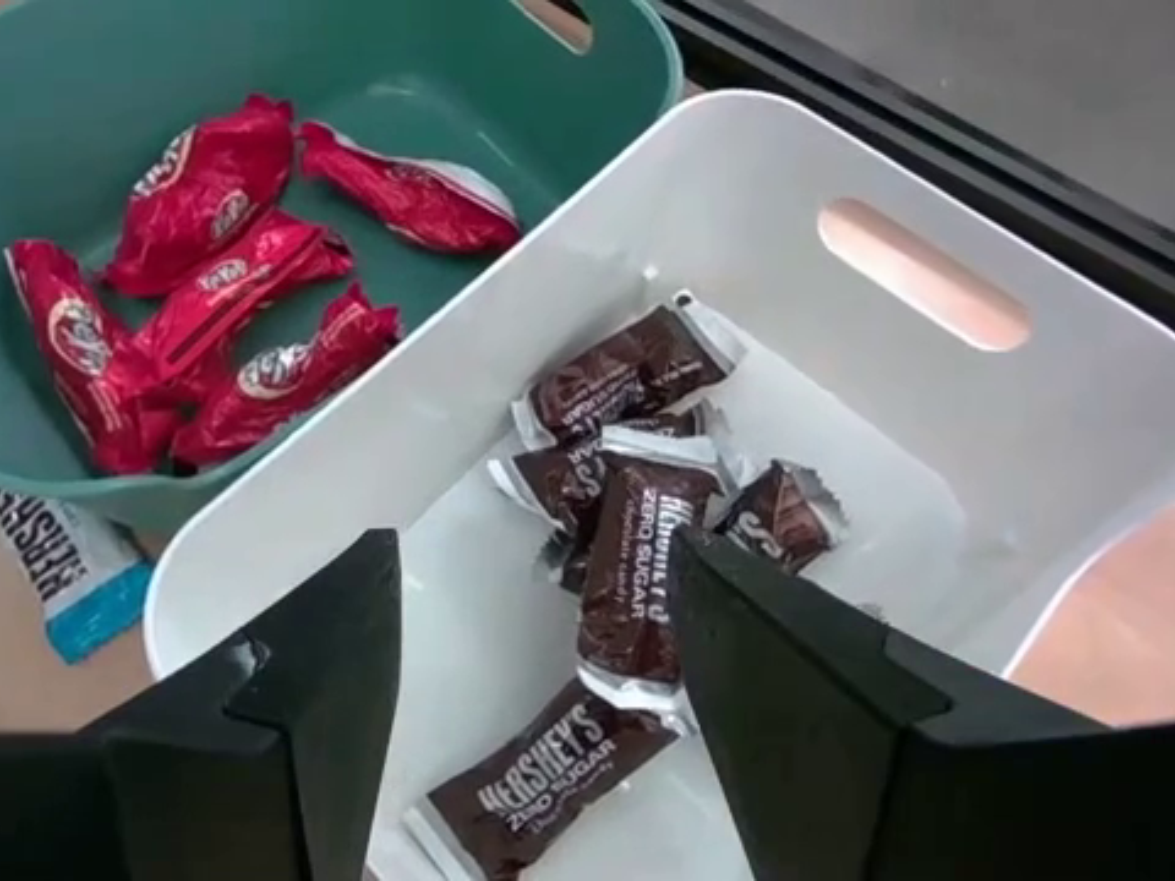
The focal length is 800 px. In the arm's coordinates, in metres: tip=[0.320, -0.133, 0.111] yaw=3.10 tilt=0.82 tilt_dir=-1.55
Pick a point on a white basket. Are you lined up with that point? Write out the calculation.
White basket: pixel (1073, 419)
Spot straight below the gripper: (547, 692)
Error right in the picture ≈ 0.122 m
Error up in the picture ≈ 0.054 m
Picture right, in the arm's axes = (cos(yaw), sin(yaw)) = (cos(3.10), sin(3.10)) = (-0.999, 0.042)
Picture up, in the arm's axes = (-sin(yaw), cos(yaw)) = (-0.042, -0.999)
Move = error right × picture right + error up × picture up = 0.122 × (-0.999, 0.042) + 0.054 × (-0.042, -0.999) = (-0.124, -0.049) m
New position = tip + move = (0.320, -0.133) + (-0.124, -0.049) = (0.196, -0.182) m
Length of the move = √((-0.124)² + (-0.049)²) = 0.133 m
Lined up (within 0.02 m)? 0.133 ≥ 0.02, so no
